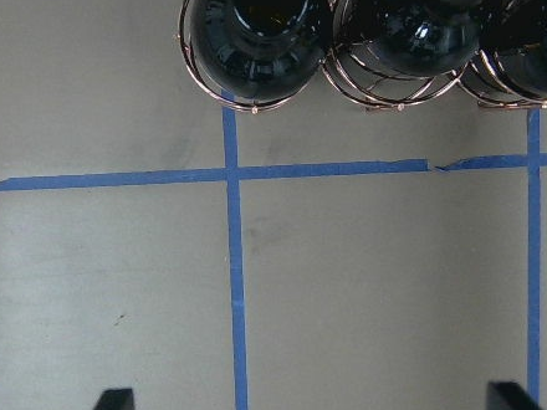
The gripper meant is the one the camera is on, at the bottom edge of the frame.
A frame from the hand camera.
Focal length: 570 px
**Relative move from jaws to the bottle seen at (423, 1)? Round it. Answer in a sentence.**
That's 6 centimetres to the right, 13 centimetres up and 11 centimetres forward.

